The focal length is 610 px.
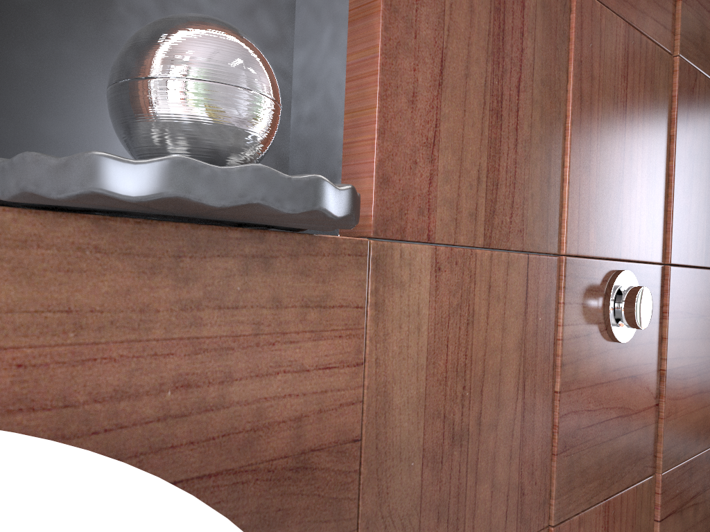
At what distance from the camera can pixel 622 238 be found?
825 mm

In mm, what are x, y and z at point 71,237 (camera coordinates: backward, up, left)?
(-338, 16, 156)

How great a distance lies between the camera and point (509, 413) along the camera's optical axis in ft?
2.14

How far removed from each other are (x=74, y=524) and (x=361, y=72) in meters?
0.42

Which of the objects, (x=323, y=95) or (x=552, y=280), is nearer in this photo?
(x=323, y=95)

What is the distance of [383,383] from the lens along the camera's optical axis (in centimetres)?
52

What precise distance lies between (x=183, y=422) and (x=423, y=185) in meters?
0.29

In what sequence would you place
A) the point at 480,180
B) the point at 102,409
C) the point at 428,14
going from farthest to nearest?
1. the point at 480,180
2. the point at 428,14
3. the point at 102,409

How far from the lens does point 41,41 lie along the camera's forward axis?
0.43 m

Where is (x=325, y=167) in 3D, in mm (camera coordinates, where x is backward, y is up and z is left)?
(-547, 88, 26)

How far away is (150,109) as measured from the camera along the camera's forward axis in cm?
33

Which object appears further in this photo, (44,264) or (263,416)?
(263,416)

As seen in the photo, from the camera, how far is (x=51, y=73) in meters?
0.44

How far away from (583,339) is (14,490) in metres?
0.68

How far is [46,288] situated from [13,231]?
0.11 feet

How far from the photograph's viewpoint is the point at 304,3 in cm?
58

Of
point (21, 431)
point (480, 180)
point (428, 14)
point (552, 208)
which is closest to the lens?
point (21, 431)

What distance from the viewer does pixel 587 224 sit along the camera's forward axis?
75 cm

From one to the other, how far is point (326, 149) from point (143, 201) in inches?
11.2

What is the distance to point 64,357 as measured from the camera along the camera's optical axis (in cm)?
34

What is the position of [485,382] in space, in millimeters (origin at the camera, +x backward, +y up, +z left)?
(-620, -118, -132)

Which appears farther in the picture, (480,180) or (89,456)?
(480,180)

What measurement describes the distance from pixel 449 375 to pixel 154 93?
0.37 m
